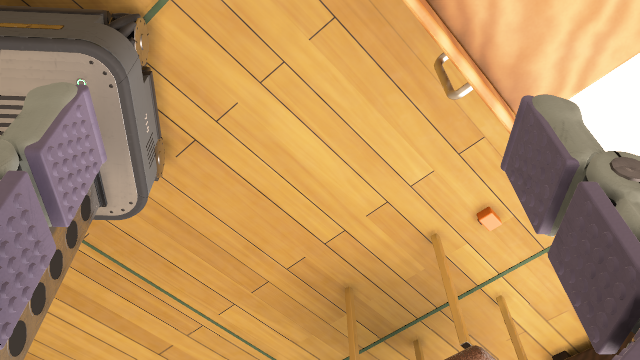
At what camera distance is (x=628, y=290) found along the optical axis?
0.09 m

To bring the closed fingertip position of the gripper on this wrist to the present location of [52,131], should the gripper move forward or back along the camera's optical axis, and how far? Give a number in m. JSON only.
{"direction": "back", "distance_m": 0.026}

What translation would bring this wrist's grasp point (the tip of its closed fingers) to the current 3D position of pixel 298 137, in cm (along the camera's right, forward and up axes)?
(-5.6, 134.0, 10.3)

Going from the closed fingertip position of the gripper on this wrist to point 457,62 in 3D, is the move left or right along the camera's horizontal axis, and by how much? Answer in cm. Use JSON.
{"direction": "right", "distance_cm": 9.0}

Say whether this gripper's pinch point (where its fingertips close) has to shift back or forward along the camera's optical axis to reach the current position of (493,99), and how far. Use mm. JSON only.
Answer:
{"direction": "forward", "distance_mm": 216}

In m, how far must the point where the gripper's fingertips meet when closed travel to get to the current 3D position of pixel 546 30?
0.30

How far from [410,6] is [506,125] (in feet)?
0.36

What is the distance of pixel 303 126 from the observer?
145.9 cm

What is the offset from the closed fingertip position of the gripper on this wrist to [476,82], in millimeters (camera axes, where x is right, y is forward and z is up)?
(105, 208, 49)

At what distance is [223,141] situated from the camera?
1483 mm

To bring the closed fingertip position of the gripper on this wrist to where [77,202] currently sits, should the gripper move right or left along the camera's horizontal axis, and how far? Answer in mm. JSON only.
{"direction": "left", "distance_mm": 54}

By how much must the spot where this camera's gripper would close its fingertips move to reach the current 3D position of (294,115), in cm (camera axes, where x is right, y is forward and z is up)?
(-6.5, 129.9, 15.9)

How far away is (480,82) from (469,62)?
1.5cm

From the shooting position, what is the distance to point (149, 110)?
1.28 metres

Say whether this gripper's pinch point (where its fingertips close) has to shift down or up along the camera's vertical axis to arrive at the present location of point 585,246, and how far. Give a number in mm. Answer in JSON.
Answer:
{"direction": "down", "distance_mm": 27}

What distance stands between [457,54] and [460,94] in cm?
12.2

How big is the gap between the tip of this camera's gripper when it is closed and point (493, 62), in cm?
28.9

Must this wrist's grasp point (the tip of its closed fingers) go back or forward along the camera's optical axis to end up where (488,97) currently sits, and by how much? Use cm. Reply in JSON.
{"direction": "forward", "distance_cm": 21.5}

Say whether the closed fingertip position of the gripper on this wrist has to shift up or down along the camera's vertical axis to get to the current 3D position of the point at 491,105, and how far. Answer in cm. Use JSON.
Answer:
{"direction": "up", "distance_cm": 3.6}

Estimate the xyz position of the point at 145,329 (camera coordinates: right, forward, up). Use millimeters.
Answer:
(-638, 1958, -546)
